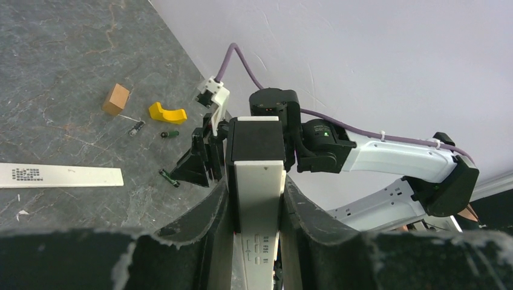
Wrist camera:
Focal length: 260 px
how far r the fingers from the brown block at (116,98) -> The fingertips are 377 millimetres from the brown block at (116,98).
